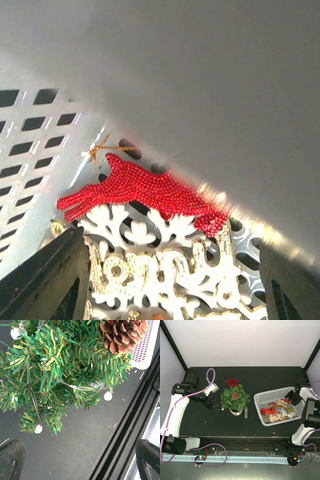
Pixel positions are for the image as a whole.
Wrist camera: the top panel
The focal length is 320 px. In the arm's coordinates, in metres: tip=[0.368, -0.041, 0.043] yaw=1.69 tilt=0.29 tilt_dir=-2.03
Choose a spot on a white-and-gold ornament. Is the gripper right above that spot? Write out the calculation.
White-and-gold ornament: at (171, 266)
Going straight down, the gripper lands at: (192, 200)
Gap right in the picture ~ -0.006 m
Gap up in the picture ~ -0.026 m
Picture right, in the arm's axes = (cos(yaw), sin(yaw)) = (cos(1.69), sin(1.69)) = (-0.119, 0.993)
Picture up, in the arm's axes = (-sin(yaw), cos(yaw)) = (-0.993, -0.119)
Move = gap right * picture right + gap up * picture up = -0.006 * (-0.119, 0.993) + (-0.026) * (-0.993, -0.119) = (0.027, -0.003) m
New position = tip + move = (0.368, -0.041) + (0.027, -0.003) = (0.395, -0.044) m
Length of the move = sqrt(0.027**2 + (-0.003)**2) = 0.027 m
Lined up (within 0.02 m)? 0.027 >= 0.02, so no
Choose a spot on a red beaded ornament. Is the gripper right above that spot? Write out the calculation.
Red beaded ornament: at (143, 191)
Going straight down, the gripper lands at: (192, 200)
Gap right in the picture ~ -0.019 m
Gap up in the picture ~ 0.001 m
Picture right, in the arm's axes = (cos(yaw), sin(yaw)) = (cos(1.69), sin(1.69)) = (-0.119, 0.993)
Picture up, in the arm's axes = (-sin(yaw), cos(yaw)) = (-0.993, -0.119)
Move = gap right * picture right + gap up * picture up = -0.019 * (-0.119, 0.993) + 0.001 * (-0.993, -0.119) = (0.001, -0.019) m
New position = tip + move = (0.368, -0.041) + (0.001, -0.019) = (0.369, -0.060) m
Length of the move = sqrt(0.001**2 + (-0.019)**2) = 0.019 m
Lined up (within 0.02 m)? 0.019 < 0.02, so yes
